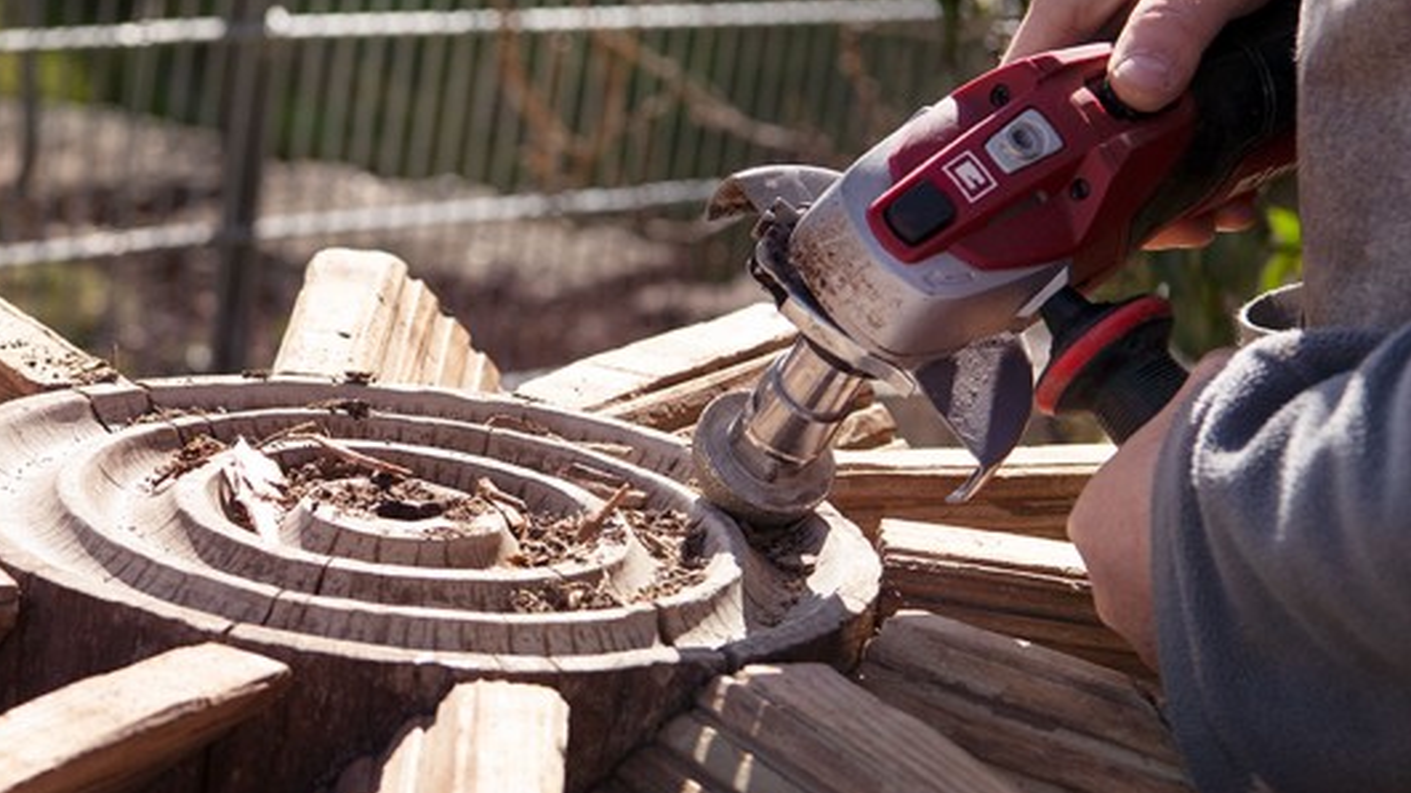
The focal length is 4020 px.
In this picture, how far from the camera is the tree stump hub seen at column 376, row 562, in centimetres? Somewhere near 140.3 centimetres.
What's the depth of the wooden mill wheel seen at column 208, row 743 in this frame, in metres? Looks like 1.336 metres.
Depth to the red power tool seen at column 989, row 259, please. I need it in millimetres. Roughly 1389 millimetres from the viewpoint.
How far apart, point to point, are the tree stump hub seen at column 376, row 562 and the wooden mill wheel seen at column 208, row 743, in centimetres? Somewhere around 10.6 centimetres.
